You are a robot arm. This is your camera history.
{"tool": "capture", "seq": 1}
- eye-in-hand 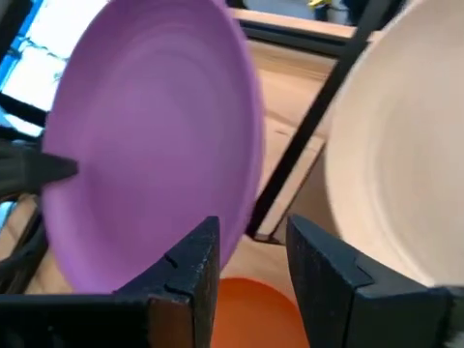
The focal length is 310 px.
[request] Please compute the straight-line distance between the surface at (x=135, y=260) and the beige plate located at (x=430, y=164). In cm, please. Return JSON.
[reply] {"answer_cm": 18.3}
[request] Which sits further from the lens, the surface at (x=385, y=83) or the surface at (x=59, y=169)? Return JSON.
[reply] {"answer": "surface at (x=59, y=169)"}
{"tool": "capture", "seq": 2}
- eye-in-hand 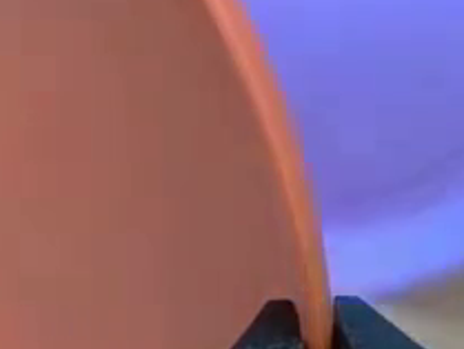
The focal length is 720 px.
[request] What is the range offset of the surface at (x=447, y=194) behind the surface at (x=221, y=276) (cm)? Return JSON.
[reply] {"answer_cm": 9.4}
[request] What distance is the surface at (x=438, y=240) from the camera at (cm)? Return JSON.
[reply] {"answer_cm": 21.2}
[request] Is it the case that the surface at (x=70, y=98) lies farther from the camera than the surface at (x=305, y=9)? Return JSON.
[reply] {"answer": false}
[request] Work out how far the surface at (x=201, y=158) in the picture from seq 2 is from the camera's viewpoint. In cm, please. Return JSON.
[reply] {"answer_cm": 12.5}
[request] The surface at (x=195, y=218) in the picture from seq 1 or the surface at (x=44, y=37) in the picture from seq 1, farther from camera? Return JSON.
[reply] {"answer": "surface at (x=44, y=37) in the picture from seq 1"}
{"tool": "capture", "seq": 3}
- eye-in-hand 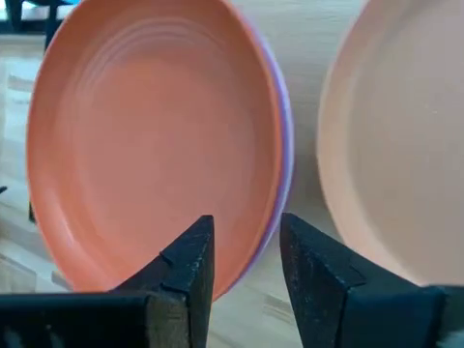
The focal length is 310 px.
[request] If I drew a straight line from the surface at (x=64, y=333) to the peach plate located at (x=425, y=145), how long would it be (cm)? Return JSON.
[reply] {"answer_cm": 16.1}
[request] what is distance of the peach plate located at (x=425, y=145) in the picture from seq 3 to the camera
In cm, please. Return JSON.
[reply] {"answer_cm": 14.9}
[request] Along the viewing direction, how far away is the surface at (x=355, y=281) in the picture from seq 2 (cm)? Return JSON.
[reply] {"answer_cm": 21.6}
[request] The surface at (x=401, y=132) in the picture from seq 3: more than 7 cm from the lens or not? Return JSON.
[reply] {"answer": true}
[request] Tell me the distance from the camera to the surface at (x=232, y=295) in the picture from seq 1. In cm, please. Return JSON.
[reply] {"answer_cm": 35.4}
